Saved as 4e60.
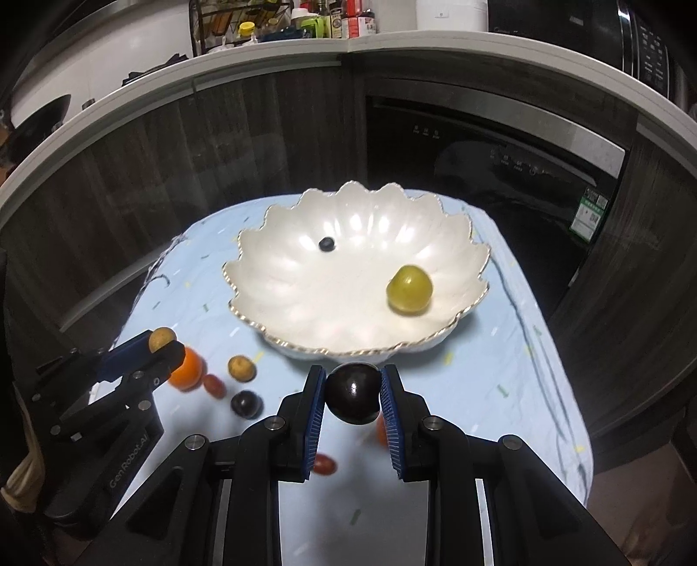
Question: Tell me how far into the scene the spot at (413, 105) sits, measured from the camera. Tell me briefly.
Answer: Roughly 45.7 cm from the viewpoint.

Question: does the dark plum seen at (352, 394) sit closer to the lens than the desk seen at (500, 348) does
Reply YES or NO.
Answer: YES

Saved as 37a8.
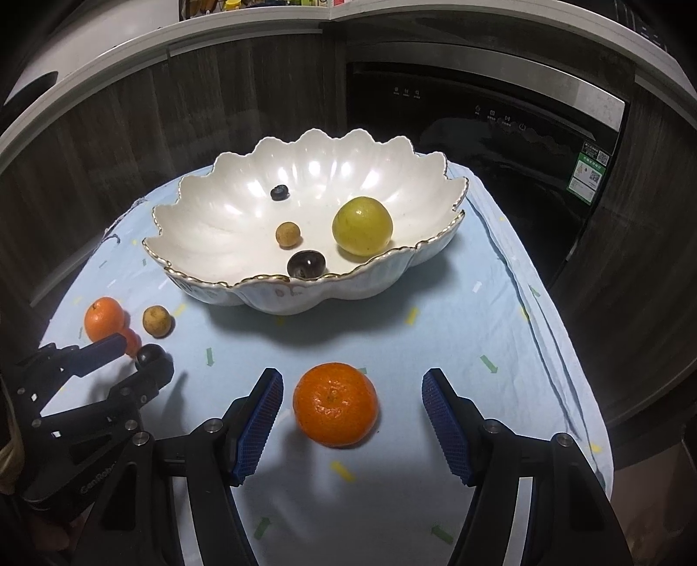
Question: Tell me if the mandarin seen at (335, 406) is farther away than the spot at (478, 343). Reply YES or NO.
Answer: NO

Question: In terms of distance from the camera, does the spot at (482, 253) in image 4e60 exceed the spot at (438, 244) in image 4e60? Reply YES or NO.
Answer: NO

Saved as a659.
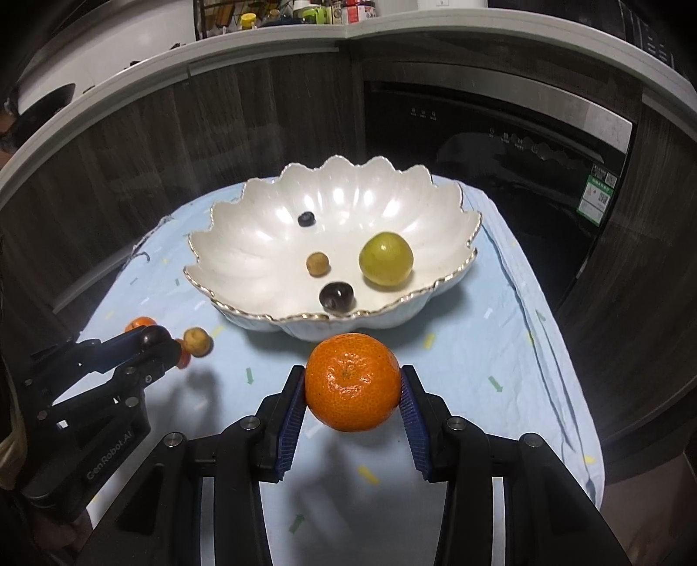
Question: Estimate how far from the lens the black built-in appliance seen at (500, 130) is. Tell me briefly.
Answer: Around 32.8 cm.

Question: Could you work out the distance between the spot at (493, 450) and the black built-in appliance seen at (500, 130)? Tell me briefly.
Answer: It comes to 46.5 cm.

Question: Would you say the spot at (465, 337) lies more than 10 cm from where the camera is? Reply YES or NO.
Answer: YES

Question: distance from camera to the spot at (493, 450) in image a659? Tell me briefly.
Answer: It's about 6.3 cm away.

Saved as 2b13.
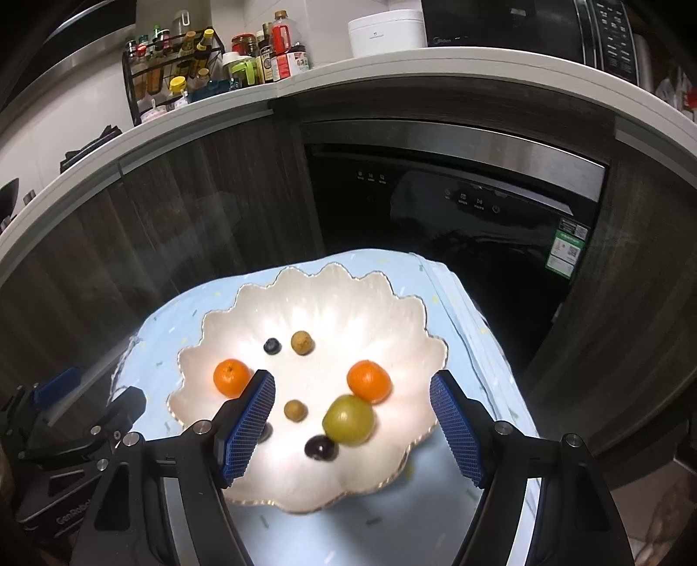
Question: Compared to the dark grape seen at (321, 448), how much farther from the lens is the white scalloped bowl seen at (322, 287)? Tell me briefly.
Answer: That's about 13.0 cm.

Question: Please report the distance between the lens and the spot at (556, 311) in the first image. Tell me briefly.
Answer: Roughly 42.1 cm from the viewpoint.

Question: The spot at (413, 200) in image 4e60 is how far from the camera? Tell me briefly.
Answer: It's 34.9 cm away.

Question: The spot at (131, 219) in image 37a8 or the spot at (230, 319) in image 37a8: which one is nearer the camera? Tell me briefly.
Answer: It's the spot at (230, 319) in image 37a8.

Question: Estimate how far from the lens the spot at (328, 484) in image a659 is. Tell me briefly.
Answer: Close to 14.2 cm.

